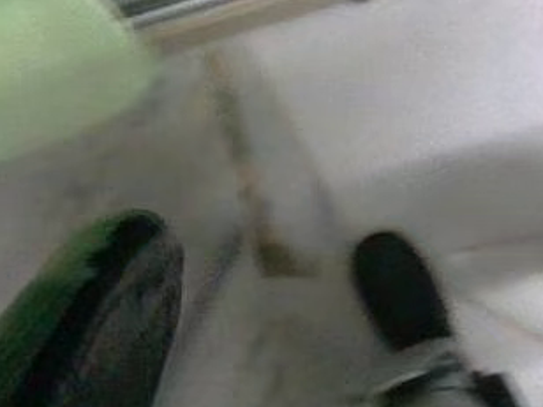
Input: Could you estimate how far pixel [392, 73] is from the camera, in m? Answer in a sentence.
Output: Pixel [392, 73] appears at a camera distance of 0.626 m.
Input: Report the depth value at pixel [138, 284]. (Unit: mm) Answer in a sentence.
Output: The range from the camera to pixel [138, 284] is 83 mm.
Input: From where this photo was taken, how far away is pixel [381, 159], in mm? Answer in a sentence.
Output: The depth of pixel [381, 159] is 633 mm.
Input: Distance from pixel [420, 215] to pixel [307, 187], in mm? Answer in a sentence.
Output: From pixel [307, 187] to pixel [420, 215] it is 104 mm.
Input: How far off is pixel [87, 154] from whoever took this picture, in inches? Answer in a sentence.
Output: Along the camera's viewing axis, pixel [87, 154] is 25.6 in out.
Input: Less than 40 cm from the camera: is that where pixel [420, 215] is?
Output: Nope.
